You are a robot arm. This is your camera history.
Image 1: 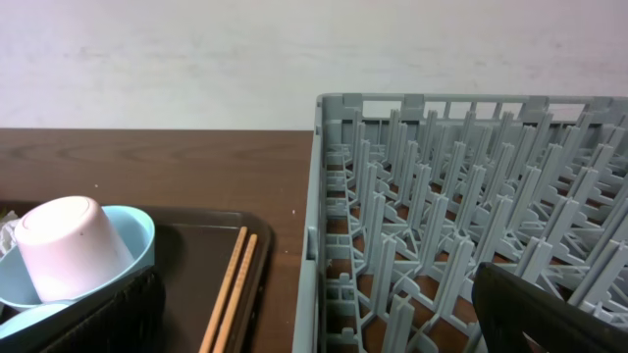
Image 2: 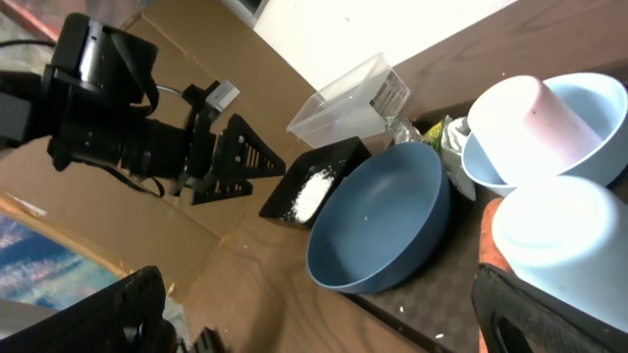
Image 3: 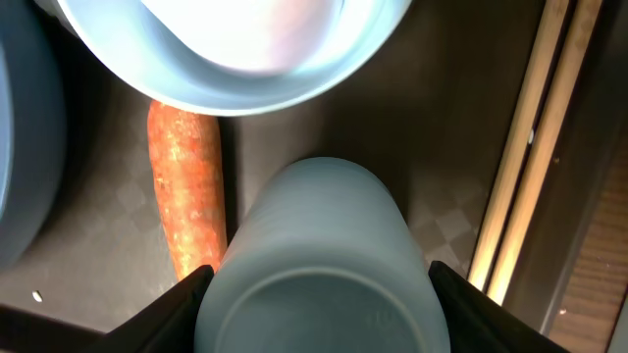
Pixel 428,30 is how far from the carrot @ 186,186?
Approx. 12 cm.
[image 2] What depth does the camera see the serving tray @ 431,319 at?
Approx. 27 cm.
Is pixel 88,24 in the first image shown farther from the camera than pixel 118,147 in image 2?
Yes.
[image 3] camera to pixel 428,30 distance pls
Approx. 14 cm.
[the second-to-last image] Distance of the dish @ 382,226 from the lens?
Approx. 41 cm.
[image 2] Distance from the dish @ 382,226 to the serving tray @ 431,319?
Approx. 15 cm.
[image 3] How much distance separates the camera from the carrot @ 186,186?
Approx. 12 cm.
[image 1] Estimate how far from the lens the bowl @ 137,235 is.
Approx. 31 cm.
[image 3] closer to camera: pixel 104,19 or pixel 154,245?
Pixel 104,19.
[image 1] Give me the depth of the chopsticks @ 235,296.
Approx. 28 cm.
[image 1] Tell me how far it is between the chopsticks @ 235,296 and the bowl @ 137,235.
Approx. 12 cm.
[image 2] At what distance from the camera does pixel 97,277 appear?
Approx. 85 cm.
